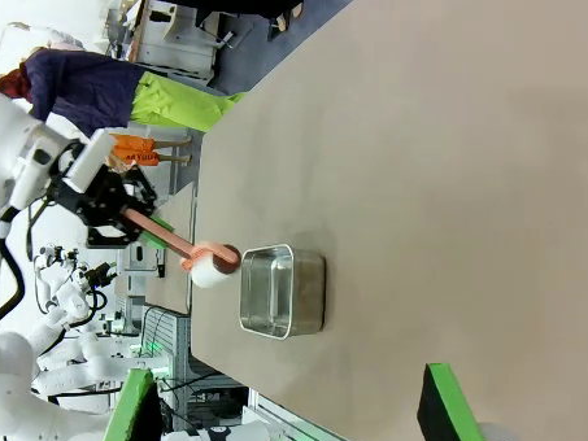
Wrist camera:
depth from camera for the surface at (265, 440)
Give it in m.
About 0.997 m.
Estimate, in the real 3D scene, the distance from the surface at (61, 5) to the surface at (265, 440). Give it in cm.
478.7 cm or so.
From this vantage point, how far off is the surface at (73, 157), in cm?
52.2 cm or so.
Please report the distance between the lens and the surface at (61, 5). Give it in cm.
It's roughly 414.4 cm from the lens.
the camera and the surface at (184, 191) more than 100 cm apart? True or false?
true
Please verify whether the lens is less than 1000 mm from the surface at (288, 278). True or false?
true
